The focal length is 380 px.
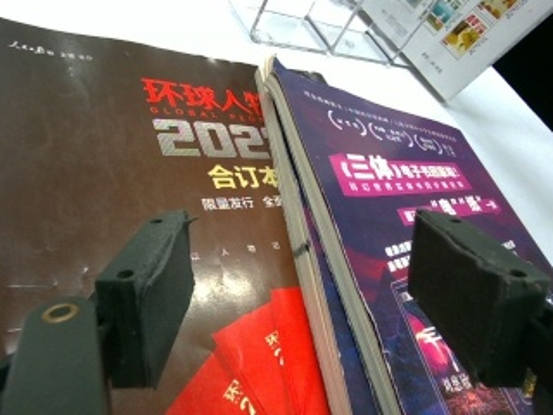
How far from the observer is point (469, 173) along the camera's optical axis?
267mm

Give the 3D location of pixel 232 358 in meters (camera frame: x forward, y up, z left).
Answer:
(0.127, -0.052, 0.015)

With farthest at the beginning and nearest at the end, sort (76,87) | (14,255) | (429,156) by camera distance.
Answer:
1. (429,156)
2. (76,87)
3. (14,255)

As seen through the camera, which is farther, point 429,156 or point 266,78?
point 429,156

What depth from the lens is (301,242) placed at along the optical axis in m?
0.164

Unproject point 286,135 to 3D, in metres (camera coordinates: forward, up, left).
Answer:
(0.190, 0.036, -0.005)

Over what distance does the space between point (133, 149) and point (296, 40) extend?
188 mm

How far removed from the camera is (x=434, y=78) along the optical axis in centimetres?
35.9

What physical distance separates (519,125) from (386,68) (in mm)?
204

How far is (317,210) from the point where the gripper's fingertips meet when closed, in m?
0.051

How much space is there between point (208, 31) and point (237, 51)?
0.073 feet

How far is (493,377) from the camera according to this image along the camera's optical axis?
0.239 ft

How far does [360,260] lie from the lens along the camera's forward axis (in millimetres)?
155

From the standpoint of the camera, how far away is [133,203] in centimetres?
14.3

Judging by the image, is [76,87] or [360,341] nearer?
[360,341]

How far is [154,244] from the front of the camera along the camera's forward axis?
0.255ft

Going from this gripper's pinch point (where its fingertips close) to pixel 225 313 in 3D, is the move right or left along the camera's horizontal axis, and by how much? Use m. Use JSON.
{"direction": "left", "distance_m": 0.026}

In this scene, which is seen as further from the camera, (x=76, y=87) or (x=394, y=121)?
(x=394, y=121)

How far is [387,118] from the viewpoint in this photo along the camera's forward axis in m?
0.250

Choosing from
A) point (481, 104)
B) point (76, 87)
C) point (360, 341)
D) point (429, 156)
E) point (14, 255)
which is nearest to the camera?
point (14, 255)

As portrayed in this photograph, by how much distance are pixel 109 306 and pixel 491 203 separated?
0.857 ft

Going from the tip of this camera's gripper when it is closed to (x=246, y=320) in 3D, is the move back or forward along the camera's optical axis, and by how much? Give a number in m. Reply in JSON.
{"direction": "forward", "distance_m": 0.024}

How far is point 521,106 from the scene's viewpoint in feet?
1.584

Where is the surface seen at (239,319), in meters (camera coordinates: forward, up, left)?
(0.137, -0.041, 0.014)

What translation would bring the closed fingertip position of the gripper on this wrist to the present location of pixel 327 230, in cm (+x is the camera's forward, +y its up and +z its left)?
(4.4, -0.2, -1.3)

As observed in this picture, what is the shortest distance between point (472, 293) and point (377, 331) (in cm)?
6.7

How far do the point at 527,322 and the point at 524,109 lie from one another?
0.518 metres
